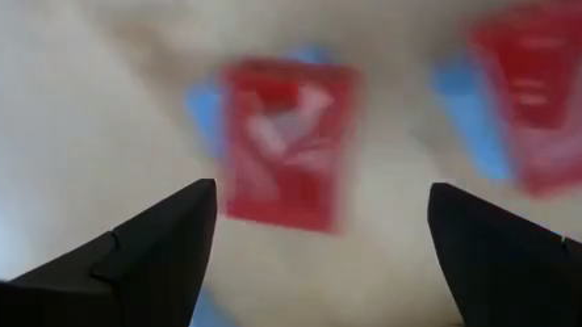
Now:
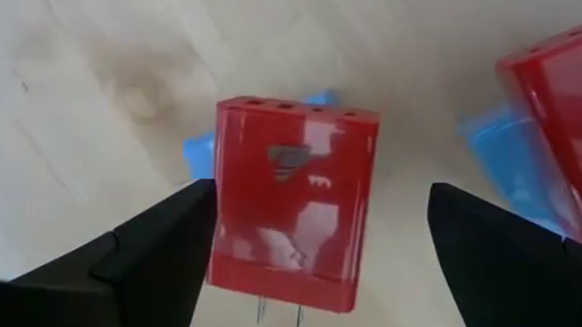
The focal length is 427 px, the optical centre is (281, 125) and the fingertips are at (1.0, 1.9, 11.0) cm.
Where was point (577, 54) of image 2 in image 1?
[536, 28]
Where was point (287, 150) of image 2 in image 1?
[280, 111]
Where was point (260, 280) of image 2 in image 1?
[264, 211]
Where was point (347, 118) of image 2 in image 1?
[331, 86]
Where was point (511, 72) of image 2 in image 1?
[479, 45]
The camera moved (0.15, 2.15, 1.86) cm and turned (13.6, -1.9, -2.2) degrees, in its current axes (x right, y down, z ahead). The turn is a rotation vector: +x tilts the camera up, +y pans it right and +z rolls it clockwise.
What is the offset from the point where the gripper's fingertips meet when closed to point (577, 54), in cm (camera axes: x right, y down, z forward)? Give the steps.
Same point in image 1: (536, 28)
Lens distortion: small
With the camera's turn undone = (536, 28) rotated by (-13.6, 1.9, 2.2) degrees = (551, 140)
Parallax in y = 140 - 54 = 86 px
Pixels from centre = 140 - 125 = 15 px
Depth = (focal length · move down - pixels from centre · move ahead) / parallax = (427 · 2.15 - 15 · 1.86) / 86 = (918.05 - 27.9) / 86 = 890.15 / 86 = 10.4 cm
Right of the camera = (x - centre x) · depth / focal length = (577 - 281) · 10.4 / 427 = 7.2 cm
Down from the camera = (y - centre y) · depth / focal length = (54 - 125) · 10.4 / 427 = -1.7 cm
Offset = (right, down, depth) - fingertips = (7.2, -1.7, 10.4) - (1.0, 1.9, 11.0) = (6.2, -3.6, -0.6) cm
Is that point where the fingertips would close? no
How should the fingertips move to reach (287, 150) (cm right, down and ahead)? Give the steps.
Same point in image 1: (280, 111)
Lens distortion: small
With the camera's turn undone = (280, 111) rotated by (-13.6, 1.9, 2.2) degrees = (293, 214)
Parallax in y = 214 - 150 = 64 px
Pixels from centre = 214 - 125 = 89 px
Depth = (focal length · move down - pixels from centre · move ahead) / parallax = (427 · 2.15 - 89 · 1.86) / 64 = (918.05 - 165.54) / 64 = 752.51 / 64 = 11.8 cm
Right of the camera = (x - centre x) · depth / focal length = (287 - 281) · 11.8 / 427 = 0.2 cm
Down from the camera = (y - centre y) · depth / focal length = (150 - 125) · 11.8 / 427 = 0.7 cm
Offset = (right, down, depth) - fingertips = (0.2, 0.7, 11.8) - (1.0, 1.9, 11.0) = (-0.8, -1.2, 0.8) cm
Is that point where the fingertips would close? maybe
